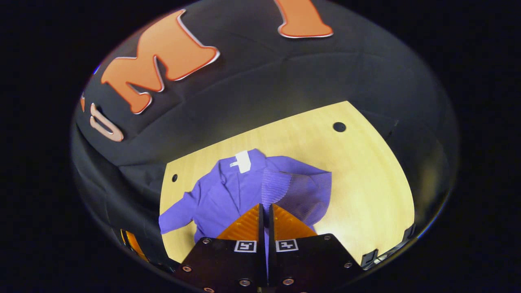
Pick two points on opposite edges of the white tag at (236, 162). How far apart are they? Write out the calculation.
Physical size ≈ 8.7 cm
Endpoints: (229, 165), (250, 159)
Size in the image = √((250 - 229)² + (165 - 159)²) = 22 px
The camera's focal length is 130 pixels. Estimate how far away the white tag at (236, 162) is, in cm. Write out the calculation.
Distance from the camera = focal length × physical size / size in the image = 130 × 8.7 / 22 = 51.4 cm
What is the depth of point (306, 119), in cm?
52.9
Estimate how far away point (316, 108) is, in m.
0.529
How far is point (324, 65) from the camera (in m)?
0.294
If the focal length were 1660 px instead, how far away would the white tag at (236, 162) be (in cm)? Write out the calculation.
Distance from the camera = focal length × physical size / size in the image = 1660 × 8.7 / 22 = 656.5 cm
